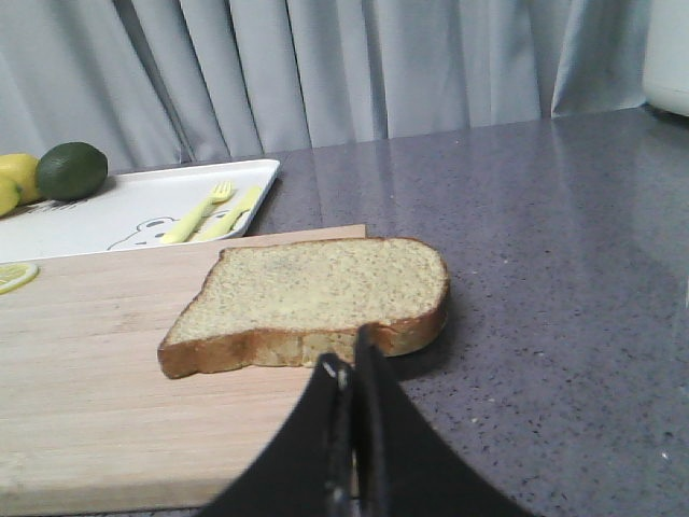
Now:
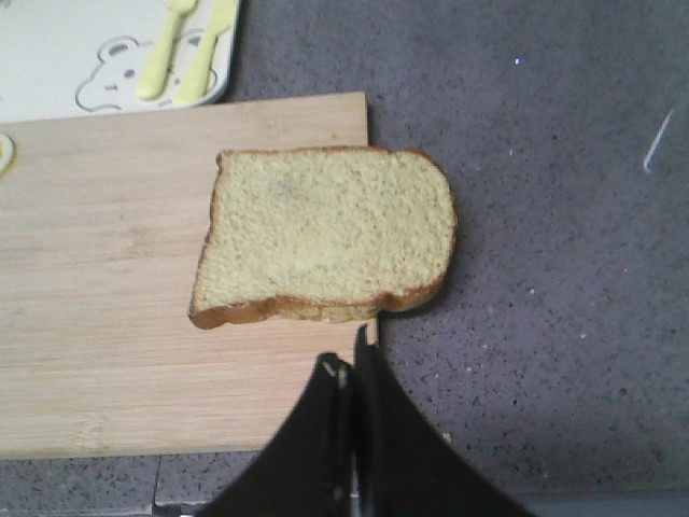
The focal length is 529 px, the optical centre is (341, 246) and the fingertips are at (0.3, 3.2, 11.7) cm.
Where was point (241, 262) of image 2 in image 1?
[225, 310]
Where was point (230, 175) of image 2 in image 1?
[230, 260]
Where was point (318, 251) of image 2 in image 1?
[304, 299]
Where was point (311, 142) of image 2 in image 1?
[310, 239]
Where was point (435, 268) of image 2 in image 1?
[425, 306]
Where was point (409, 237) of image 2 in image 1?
[399, 287]
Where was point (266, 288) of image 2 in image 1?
[245, 324]
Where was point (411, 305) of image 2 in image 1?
[401, 342]
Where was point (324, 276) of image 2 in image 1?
[308, 314]
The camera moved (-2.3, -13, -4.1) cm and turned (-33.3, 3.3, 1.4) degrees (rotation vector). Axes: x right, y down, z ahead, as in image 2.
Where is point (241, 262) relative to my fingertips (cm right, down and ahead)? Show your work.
Match in image 1: (225, 310)
Lens distortion: small
Corrected for the turn = (225, 310) rotated by (33.3, -3.3, -1.4) degrees = (175, -14)
Shift in y = -14 − 262 = -276 px
Pixels from centre = -14 − 246 = -260 px
Depth = (focal length × move down − pixels from centre × move ahead) / shift = (529 × (-13) − (-260) × (-4.1)) / (-276) = (-6877 − 1066) / (-276) = -7943 / (-276) = 28.8 cm
Right of the camera = (x − centre x) × depth / focal length = (241 − 341) × 28.8 / 529 = -5.4 cm
Down from the camera = (y − centre y) × depth / focal length = (262 − 246) × 28.8 / 529 = 0.9 cm
From the fingertips = (right, down, depth) − fingertips = (-5.4, 0.9, 28.8) − (0.3, 3.2, 11.7) = (-5.7, -2.3, 17.1) cm
Between the fingers? no
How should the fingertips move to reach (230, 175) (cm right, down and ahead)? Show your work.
Match in image 1: (230, 260)
Lens distortion: small
Corrected for the turn = (230, 260) rotated by (33.3, -3.3, -1.4) degrees = (170, -80)
Shift in y = -80 − 175 = -255 px
Pixels from centre = -80 − 246 = -326 px
Depth = (focal length × move down − pixels from centre × move ahead) / shift = (529 × (-13) − (-326) × (-4.1)) / (-255) = (-6877 − 1336.6) / (-255) = -8213.6 / (-255) = 32.2 cm
Right of the camera = (x − centre x) × depth / focal length = (230 − 341) × 32.2 / 529 = -6.8 cm
Down from the camera = (y − centre y) × depth / focal length = (175 − 246) × 32.2 / 529 = -4.3 cm
From the fingertips = (right, down, depth) − fingertips = (-6.8, -4.3, 32.2) − (0.3, 3.2, 11.7) = (-7.1, -7.5, 20.5) cm
Between the fingers? no
